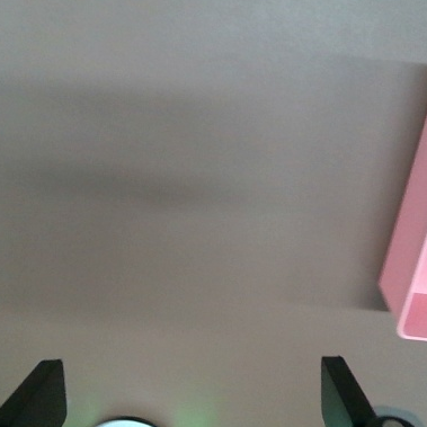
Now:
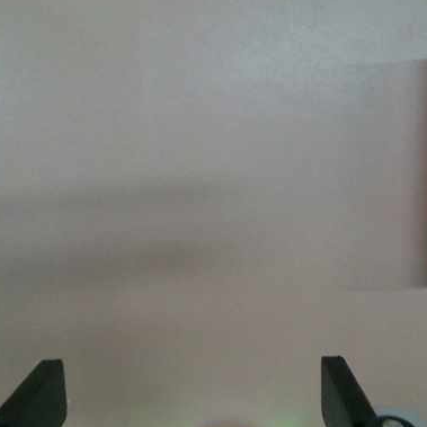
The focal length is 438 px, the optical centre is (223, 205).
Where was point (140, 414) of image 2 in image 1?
hidden
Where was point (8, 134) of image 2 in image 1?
out of view
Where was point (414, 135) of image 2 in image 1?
[387, 148]
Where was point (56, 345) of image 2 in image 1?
out of view
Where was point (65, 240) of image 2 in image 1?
out of view
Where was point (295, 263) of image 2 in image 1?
[232, 262]
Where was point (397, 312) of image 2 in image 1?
[330, 328]
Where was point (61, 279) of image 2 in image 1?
out of view
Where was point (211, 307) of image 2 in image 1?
[133, 293]
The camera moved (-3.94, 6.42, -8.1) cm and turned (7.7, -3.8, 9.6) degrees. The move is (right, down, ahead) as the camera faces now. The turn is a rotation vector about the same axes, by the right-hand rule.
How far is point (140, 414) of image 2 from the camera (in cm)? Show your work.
Match in image 1: hidden, so can't triangulate
Estimated depth ≈ 72.6 cm
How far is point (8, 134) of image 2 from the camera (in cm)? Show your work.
Match in image 1: out of view, so can't triangulate
Estimated depth ≈ 63.3 cm
